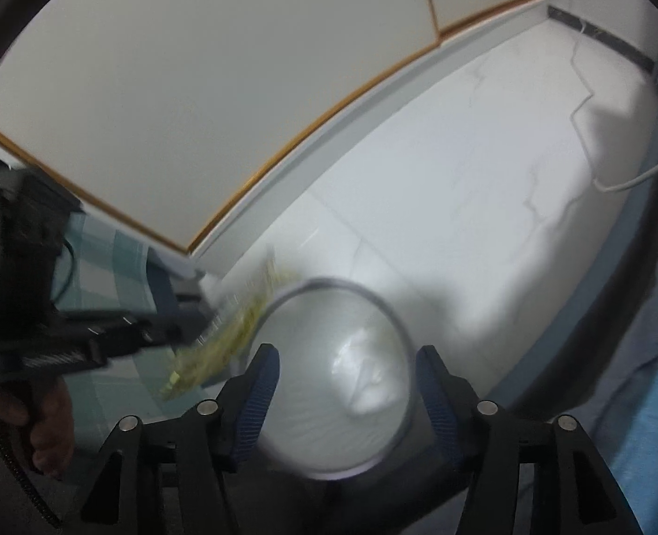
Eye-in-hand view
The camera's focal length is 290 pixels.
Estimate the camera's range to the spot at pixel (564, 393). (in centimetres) Around 12.8 centimetres.
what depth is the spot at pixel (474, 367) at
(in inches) It's about 15.1 inches away.
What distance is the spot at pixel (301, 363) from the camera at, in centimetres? Depth: 37.7 centimetres.
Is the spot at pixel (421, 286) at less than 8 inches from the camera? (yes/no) no
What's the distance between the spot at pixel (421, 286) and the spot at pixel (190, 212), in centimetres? About 43.7 centimetres.
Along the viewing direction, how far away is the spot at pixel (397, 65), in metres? It's roughly 0.507 metres from the lens.
